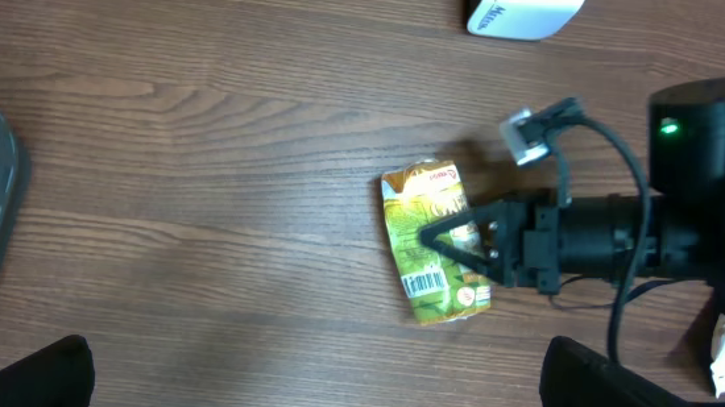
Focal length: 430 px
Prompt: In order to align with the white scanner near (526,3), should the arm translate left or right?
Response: Looks like right.

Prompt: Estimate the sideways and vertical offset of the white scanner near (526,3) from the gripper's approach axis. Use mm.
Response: It's 186 mm right and 71 mm up in the gripper's frame.

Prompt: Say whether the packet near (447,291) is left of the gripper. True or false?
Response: false

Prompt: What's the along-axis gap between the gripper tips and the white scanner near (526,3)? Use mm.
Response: 336 mm or so.

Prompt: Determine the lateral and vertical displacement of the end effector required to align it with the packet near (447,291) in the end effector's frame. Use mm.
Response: The sideways and vertical offset from the gripper's axis to the packet near (447,291) is 110 mm right and 137 mm down.

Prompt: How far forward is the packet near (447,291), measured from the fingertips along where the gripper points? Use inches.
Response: About 8.2 in, forward only.

